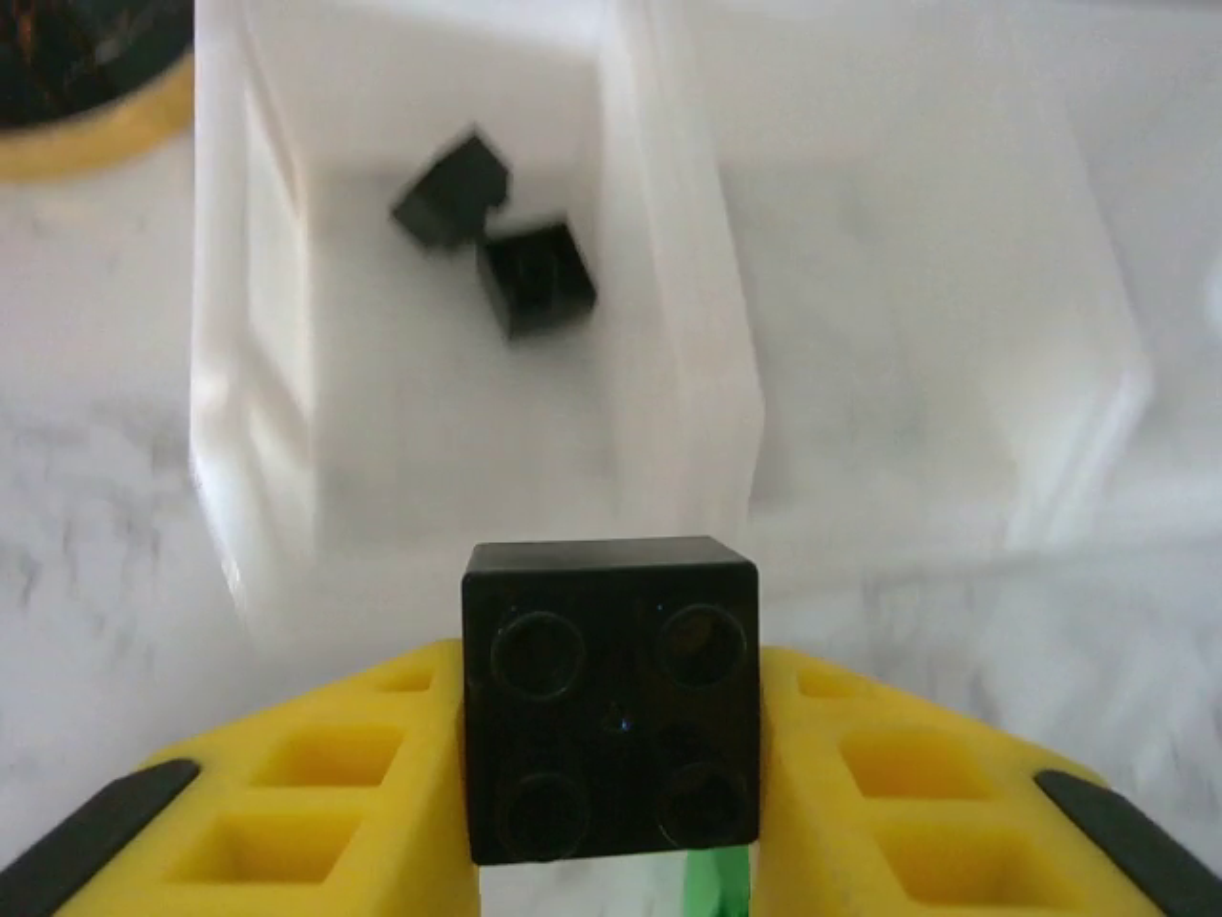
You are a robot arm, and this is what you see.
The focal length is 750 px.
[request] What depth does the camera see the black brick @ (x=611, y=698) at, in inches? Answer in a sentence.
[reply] In this image, the depth of the black brick @ (x=611, y=698) is roughly 3.2 in.
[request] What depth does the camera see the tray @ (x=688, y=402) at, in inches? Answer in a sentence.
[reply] In this image, the depth of the tray @ (x=688, y=402) is roughly 7.3 in.
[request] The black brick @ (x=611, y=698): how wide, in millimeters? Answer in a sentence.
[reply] The real-world width of the black brick @ (x=611, y=698) is close to 31 mm.
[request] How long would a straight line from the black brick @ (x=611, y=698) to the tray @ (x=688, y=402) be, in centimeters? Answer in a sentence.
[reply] distance from the black brick @ (x=611, y=698) to the tray @ (x=688, y=402) is roughly 11.3 cm
